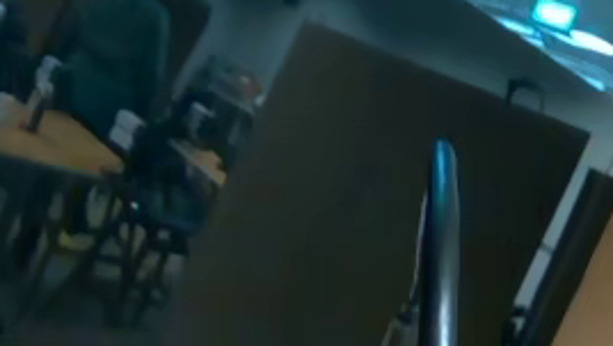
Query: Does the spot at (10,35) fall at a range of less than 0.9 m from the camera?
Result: yes
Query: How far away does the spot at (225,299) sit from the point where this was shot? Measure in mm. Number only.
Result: 723
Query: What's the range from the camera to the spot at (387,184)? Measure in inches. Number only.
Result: 31.3
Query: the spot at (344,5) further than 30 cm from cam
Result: yes
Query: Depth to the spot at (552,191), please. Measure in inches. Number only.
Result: 38.6
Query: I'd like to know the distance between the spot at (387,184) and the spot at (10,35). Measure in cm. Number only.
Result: 40.3
